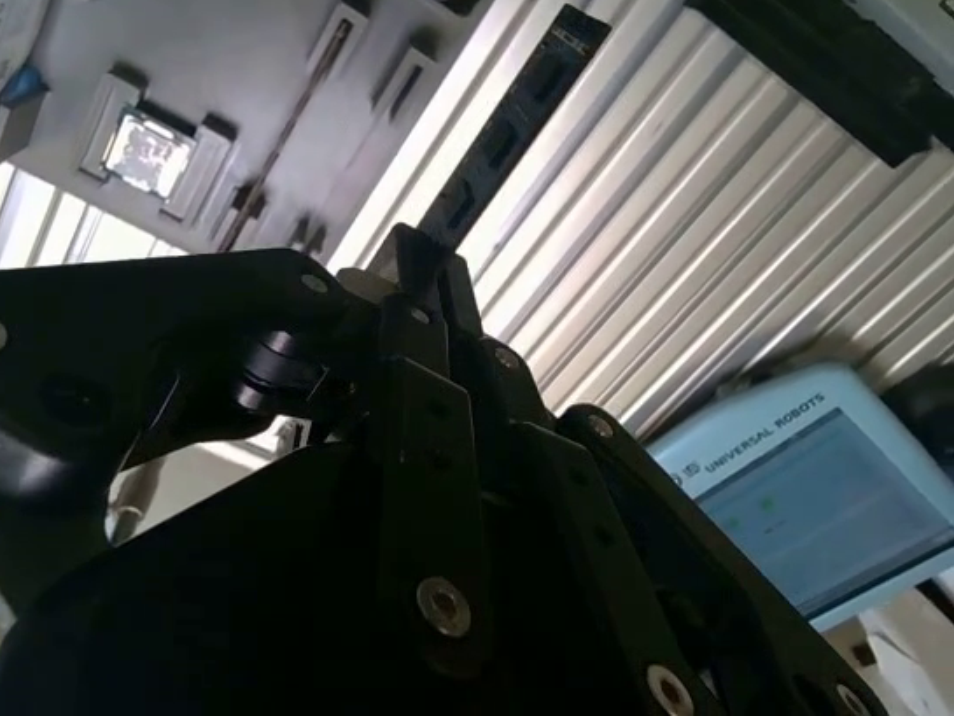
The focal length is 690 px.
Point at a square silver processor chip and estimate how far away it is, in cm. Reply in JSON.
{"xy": [149, 154], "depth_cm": 33.4}
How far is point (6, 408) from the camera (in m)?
0.07
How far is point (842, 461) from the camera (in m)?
0.42
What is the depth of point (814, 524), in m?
0.44
